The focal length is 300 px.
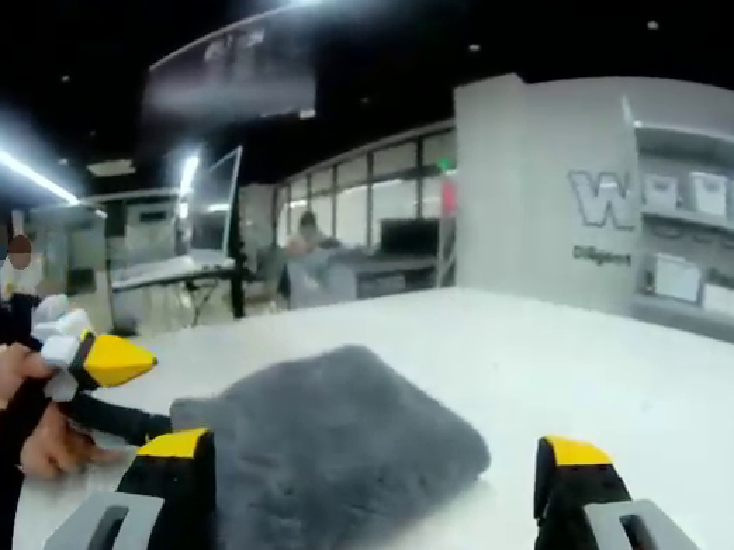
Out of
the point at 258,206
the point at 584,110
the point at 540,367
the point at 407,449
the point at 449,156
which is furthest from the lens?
the point at 258,206

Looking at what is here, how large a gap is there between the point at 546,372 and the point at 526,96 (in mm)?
2896

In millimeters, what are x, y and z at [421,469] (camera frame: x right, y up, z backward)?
(32, -112, -145)

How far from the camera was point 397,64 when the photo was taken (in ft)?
8.087

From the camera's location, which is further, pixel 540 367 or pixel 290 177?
pixel 290 177

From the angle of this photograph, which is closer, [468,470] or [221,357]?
[468,470]

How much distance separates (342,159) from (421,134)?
5.922 feet

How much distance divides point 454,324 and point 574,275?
2.145 metres

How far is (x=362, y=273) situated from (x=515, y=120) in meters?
2.042

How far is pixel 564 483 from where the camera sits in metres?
0.056

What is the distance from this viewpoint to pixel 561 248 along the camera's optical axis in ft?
7.075

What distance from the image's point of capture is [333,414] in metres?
0.179

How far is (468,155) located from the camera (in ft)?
8.769

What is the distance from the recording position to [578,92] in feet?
5.882

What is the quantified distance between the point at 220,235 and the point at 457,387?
21.54 inches

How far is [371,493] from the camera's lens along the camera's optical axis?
0.126m

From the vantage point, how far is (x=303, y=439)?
153 millimetres

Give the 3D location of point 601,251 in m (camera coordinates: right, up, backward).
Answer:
(1.904, 0.249, -1.889)

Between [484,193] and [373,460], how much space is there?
285.5 centimetres

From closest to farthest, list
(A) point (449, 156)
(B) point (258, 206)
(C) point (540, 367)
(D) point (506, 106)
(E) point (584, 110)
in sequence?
(C) point (540, 367), (E) point (584, 110), (D) point (506, 106), (A) point (449, 156), (B) point (258, 206)

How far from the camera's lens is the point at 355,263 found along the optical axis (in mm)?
2344

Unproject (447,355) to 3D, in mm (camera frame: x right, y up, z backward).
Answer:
(127, -124, -442)
